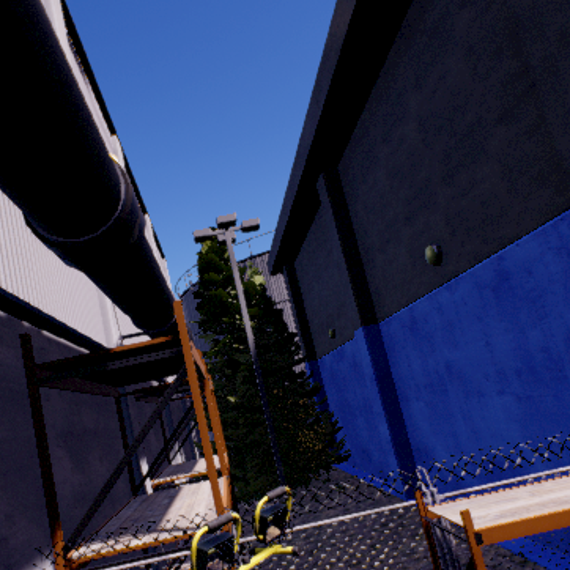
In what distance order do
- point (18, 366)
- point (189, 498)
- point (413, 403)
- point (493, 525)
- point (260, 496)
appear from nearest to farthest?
point (493, 525) < point (18, 366) < point (189, 498) < point (413, 403) < point (260, 496)

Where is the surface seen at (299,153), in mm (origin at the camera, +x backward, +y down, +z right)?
(-15844, -3839, 332)

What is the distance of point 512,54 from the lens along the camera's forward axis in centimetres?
788

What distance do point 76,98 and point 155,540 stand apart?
164 inches

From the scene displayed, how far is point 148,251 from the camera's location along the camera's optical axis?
719 centimetres

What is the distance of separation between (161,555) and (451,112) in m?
8.52

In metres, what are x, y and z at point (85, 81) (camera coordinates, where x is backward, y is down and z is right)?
(-16.29, -6.45, -6.46)

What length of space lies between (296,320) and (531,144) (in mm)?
18328

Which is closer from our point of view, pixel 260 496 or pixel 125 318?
pixel 125 318

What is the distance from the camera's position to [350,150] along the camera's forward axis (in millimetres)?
14971

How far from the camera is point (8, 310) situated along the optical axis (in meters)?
5.21

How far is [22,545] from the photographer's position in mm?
4294

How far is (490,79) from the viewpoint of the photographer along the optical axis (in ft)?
27.7

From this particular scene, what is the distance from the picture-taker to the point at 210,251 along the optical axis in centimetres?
2336

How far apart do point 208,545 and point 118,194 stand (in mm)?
3569

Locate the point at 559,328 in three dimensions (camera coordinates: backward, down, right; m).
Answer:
(-7.76, 0.68, 3.87)

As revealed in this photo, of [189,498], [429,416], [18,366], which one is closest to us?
[18,366]

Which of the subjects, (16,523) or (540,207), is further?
(540,207)

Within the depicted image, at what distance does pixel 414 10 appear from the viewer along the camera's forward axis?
1027 centimetres

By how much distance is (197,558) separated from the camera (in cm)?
302

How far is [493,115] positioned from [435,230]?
9.28 feet

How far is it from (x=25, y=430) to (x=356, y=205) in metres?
11.9

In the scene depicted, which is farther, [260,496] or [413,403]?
[260,496]
